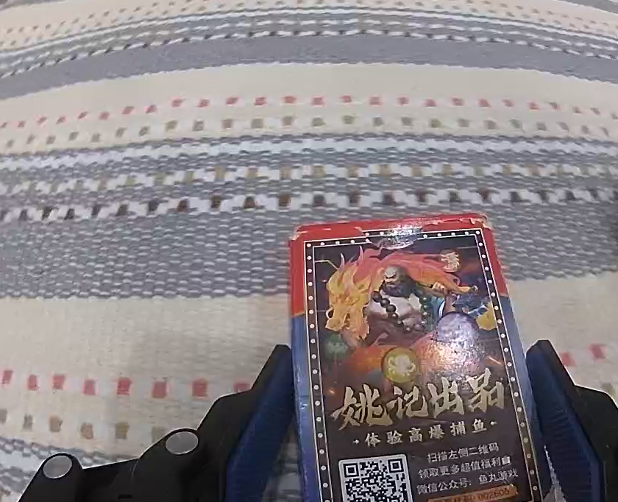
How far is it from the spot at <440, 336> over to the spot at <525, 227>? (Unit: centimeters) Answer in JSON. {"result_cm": 7.5}
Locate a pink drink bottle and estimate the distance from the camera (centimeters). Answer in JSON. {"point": null, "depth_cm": null}
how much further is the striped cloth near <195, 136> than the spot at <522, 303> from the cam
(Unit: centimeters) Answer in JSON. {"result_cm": 4.8}
